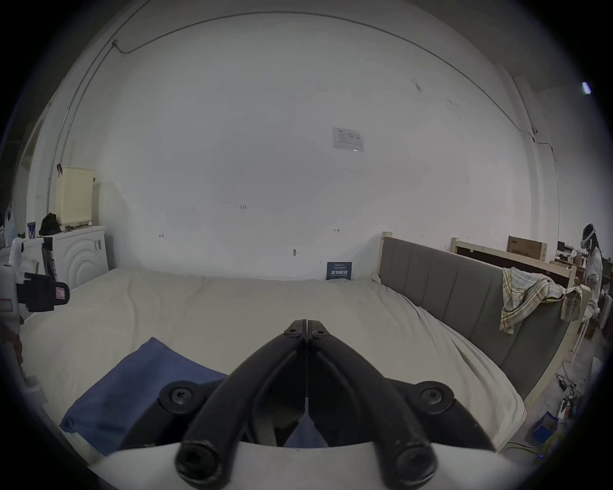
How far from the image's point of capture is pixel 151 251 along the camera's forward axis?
104.0 cm

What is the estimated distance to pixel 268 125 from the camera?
3.343 feet

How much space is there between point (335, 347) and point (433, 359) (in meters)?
0.583

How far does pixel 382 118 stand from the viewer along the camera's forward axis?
109.3 cm

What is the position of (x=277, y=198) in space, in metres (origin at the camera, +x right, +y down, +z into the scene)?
(-0.184, -0.297, 1.111)

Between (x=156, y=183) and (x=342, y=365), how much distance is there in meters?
1.514

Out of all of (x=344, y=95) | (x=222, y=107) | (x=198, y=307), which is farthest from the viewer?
(x=344, y=95)

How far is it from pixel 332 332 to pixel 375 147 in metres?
1.217

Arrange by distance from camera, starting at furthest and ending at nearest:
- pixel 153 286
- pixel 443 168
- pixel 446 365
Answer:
pixel 443 168 → pixel 153 286 → pixel 446 365

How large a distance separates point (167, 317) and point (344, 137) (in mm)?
1429

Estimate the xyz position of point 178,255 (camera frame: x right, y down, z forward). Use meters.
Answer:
(-0.898, 0.071, 1.075)

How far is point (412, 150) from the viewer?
1162 mm

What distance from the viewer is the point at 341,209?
3.849ft

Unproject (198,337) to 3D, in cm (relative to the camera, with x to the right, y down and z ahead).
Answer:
(-36.6, 31.2, 49.1)

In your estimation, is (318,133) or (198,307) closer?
(198,307)

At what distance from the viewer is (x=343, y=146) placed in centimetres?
110.4

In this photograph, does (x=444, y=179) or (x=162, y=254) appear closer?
(x=162, y=254)

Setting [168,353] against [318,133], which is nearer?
[168,353]

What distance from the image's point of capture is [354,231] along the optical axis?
120.7 cm

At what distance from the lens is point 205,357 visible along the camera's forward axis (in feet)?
1.362

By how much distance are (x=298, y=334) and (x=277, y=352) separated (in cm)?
2.1

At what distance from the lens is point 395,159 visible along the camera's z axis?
3.806 ft

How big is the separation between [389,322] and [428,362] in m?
0.254
